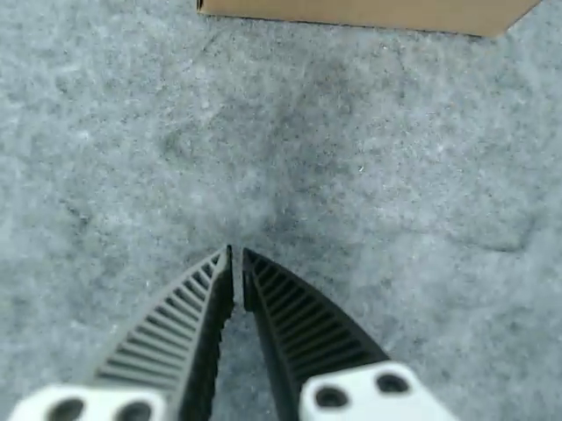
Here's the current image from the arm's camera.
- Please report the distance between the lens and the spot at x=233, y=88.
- Approx. 16.7 cm.
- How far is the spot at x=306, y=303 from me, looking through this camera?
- Approx. 10.8 cm.
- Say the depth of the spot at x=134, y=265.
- Approx. 15.4 cm.
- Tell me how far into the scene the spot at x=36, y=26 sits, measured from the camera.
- Approx. 15.9 cm.
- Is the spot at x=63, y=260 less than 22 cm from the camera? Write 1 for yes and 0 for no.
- 1
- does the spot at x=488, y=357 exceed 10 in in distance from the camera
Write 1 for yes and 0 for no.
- 0
